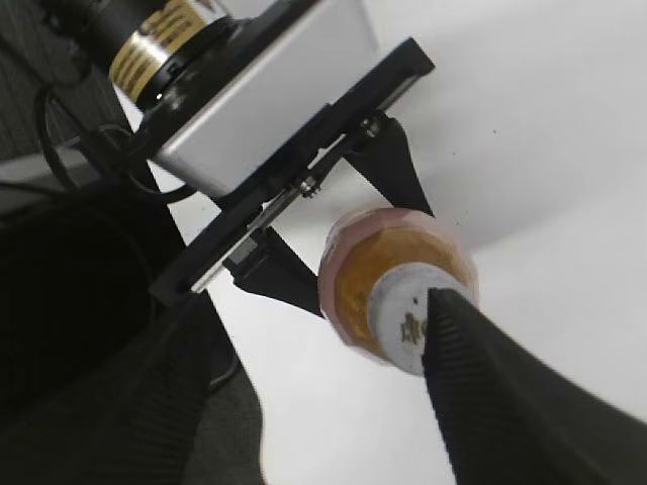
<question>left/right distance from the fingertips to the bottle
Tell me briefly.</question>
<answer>24 mm to the right to line up with the bottle.</answer>
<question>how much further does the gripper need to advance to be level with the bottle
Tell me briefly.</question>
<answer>About 51 mm.</answer>
